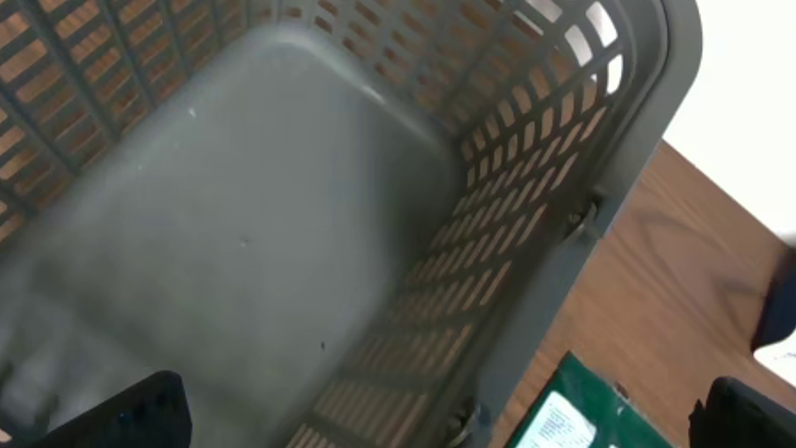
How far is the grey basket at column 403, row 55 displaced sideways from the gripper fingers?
3.7 centimetres to the left
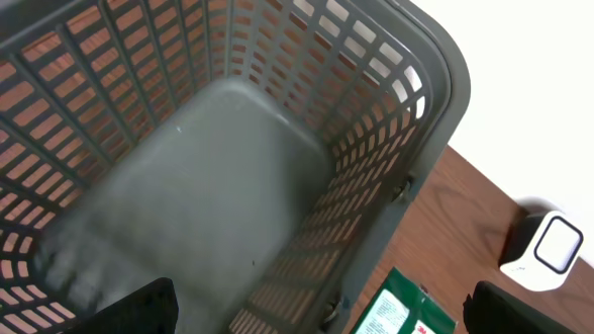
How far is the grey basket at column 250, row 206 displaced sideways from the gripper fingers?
10.7 centimetres to the left
